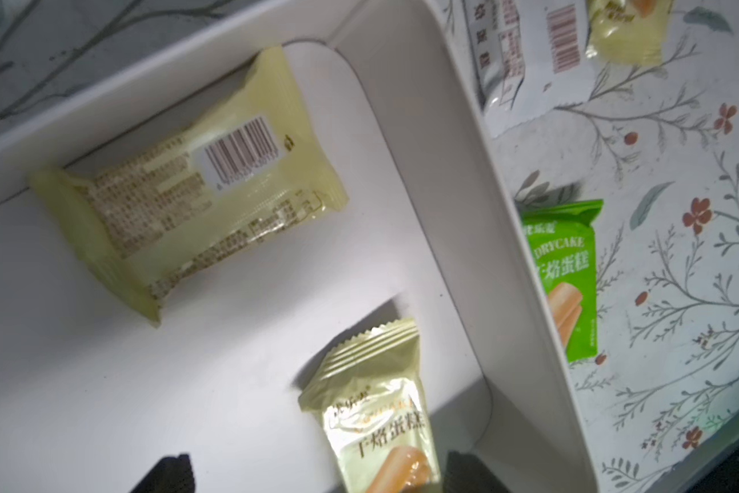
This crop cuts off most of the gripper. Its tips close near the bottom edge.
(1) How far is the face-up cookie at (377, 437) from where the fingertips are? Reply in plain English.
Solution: Distance is 6.1cm.
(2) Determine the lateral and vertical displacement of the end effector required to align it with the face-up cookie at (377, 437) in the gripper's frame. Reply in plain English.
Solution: Shift 2.5cm to the right and 3.7cm down.
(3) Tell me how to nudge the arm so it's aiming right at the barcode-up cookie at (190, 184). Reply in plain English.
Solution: I'd say 3.7cm to the left and 5.4cm up.
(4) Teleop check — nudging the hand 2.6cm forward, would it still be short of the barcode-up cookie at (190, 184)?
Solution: yes
